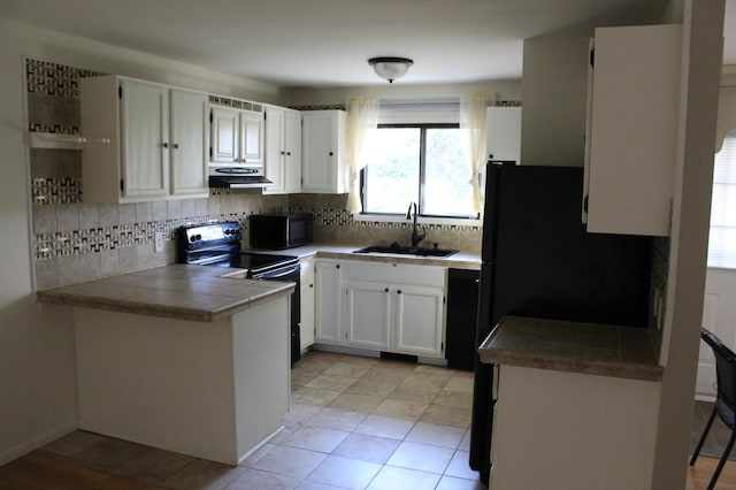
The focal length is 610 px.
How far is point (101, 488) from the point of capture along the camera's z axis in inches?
118

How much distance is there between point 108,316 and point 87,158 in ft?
3.04

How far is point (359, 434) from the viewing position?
3.65 m

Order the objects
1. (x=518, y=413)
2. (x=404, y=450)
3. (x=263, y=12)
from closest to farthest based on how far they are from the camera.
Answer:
(x=518, y=413)
(x=263, y=12)
(x=404, y=450)

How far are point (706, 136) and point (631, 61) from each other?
0.36m

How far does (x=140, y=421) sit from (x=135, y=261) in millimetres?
1070

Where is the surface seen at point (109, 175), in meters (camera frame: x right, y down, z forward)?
(-1.48, -0.40, 3.47)

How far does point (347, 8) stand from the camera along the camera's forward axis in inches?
112

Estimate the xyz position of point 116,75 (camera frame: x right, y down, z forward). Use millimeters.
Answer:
(-1464, -988, 3539)

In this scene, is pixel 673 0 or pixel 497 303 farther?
pixel 497 303

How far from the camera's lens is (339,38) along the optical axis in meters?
3.47

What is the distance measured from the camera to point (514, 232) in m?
2.98

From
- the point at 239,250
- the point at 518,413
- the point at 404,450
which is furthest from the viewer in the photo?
the point at 239,250

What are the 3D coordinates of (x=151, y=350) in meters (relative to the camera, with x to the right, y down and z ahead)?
(-1.20, 0.58, 3.36)

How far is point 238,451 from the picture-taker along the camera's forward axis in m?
3.26

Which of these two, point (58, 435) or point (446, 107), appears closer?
point (58, 435)

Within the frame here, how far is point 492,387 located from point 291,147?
305 cm

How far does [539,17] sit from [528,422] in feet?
6.31

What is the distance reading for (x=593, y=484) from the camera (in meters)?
2.36

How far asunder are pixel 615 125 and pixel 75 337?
3.11 m

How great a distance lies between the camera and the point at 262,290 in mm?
3383

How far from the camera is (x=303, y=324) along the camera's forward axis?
16.3 ft

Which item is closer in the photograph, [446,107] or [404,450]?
[404,450]
